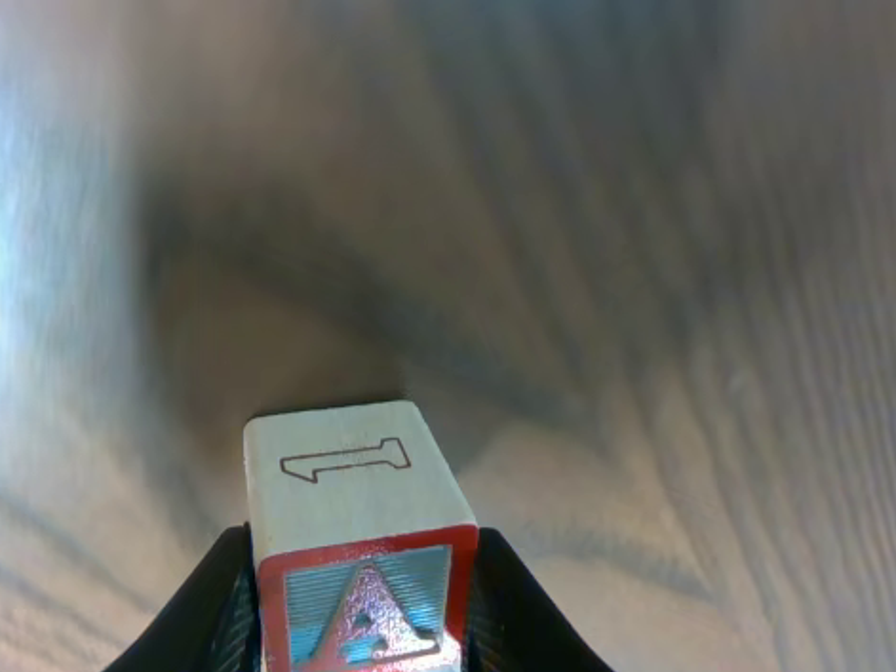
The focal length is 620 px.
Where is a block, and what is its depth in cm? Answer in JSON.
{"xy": [362, 520], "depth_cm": 8.2}
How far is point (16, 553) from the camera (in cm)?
10.0
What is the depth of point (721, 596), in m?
0.176
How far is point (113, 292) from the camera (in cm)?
8.6
